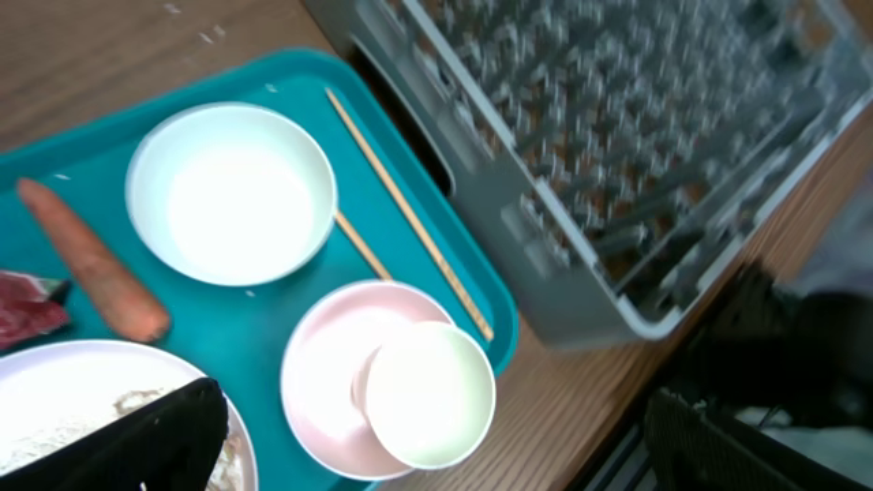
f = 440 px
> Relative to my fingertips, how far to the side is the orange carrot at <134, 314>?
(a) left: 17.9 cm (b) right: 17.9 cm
(a) left: 17.9 cm
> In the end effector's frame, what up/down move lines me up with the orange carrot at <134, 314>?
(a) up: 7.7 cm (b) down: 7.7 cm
(b) down: 7.7 cm
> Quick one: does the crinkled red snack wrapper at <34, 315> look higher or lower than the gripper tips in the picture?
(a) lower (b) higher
(b) higher
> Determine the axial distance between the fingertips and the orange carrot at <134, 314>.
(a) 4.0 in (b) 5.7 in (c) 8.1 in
(b) 5.7 in
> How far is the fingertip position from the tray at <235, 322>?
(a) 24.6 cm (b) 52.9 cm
(a) 24.6 cm
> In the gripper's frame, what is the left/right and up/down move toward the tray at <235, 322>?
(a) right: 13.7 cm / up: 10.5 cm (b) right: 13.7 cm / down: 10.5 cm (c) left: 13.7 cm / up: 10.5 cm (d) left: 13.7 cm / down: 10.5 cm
(d) left: 13.7 cm / down: 10.5 cm
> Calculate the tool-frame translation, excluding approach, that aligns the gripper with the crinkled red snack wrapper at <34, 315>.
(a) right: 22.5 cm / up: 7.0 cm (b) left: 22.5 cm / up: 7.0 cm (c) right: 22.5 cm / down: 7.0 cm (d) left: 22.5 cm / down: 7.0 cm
(d) left: 22.5 cm / down: 7.0 cm
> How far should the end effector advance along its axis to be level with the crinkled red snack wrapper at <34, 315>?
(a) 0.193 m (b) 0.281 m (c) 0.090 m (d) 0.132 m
(d) 0.132 m
